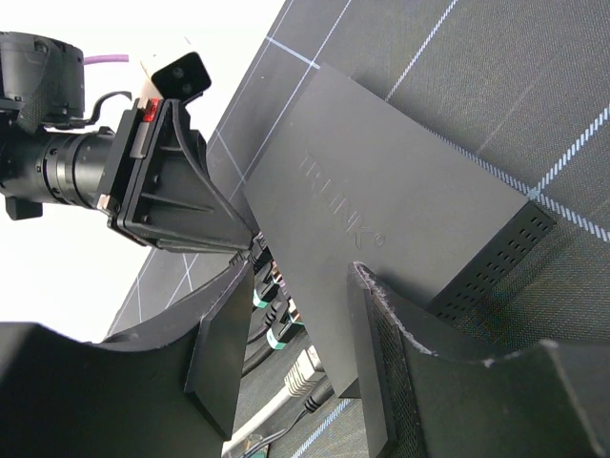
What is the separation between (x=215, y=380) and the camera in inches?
3.60

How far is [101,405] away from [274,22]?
391mm

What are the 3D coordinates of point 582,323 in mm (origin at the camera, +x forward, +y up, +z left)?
(111, -29, -83)

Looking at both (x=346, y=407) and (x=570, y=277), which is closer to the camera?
(x=570, y=277)

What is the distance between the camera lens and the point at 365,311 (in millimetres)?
113

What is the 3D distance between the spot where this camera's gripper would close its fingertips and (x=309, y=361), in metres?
0.048

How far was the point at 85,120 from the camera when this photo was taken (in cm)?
29.1

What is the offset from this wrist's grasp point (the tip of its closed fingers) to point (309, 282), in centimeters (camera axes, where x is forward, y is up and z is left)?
(2.5, -0.7, -0.4)

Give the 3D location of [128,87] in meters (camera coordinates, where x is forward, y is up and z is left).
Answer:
(0.398, 0.152, 0.192)

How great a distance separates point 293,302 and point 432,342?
0.409 feet

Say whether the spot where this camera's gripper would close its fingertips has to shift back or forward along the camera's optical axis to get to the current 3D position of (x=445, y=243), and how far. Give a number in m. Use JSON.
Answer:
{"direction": "back", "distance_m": 0.023}

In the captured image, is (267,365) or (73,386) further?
(267,365)

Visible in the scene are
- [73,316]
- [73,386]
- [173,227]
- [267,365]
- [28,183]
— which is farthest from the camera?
[73,316]

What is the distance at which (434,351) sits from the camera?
0.214 ft

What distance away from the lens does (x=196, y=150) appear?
0.283 metres

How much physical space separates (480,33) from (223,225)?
0.179 meters

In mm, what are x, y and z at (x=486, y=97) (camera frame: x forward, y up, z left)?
(159, 56, -77)

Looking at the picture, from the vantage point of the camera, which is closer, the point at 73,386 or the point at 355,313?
the point at 73,386

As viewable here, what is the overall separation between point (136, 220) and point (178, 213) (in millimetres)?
26

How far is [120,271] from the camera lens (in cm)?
52.4

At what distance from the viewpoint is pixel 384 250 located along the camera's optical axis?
14.6 centimetres

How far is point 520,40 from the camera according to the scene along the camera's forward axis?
154mm

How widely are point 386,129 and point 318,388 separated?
0.405ft

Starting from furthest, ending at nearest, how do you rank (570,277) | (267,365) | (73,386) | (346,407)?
(267,365) > (346,407) > (570,277) > (73,386)

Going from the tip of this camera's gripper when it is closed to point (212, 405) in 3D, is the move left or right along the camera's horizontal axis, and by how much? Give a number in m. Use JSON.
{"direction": "left", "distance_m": 0.020}

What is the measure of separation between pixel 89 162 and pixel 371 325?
242 millimetres

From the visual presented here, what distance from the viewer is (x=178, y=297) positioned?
1.158 feet
